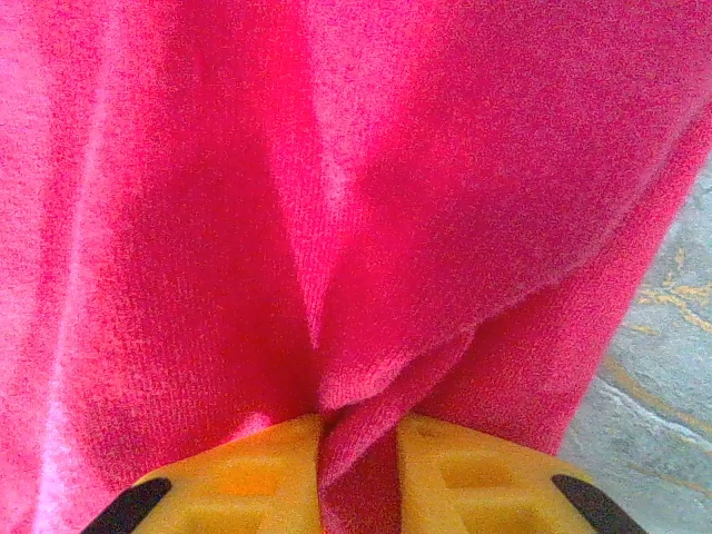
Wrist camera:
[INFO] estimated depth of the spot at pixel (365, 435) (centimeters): 7.8
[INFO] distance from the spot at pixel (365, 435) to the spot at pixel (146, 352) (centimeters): 4.5
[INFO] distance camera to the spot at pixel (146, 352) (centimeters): 8.4
